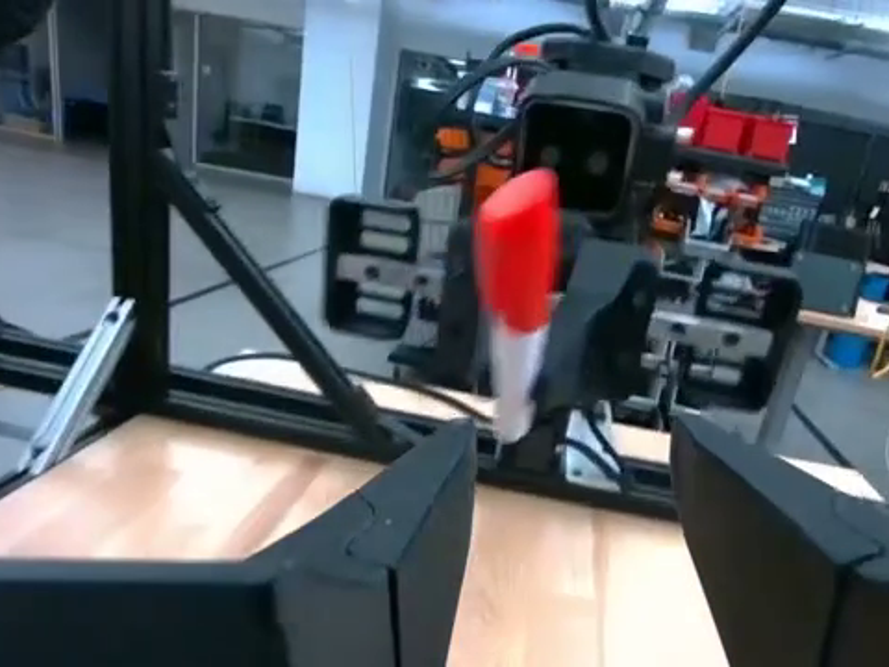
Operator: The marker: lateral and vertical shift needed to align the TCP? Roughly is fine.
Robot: left: 1 centimetre / up: 4 centimetres
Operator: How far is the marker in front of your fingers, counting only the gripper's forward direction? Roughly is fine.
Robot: roughly 2 centimetres
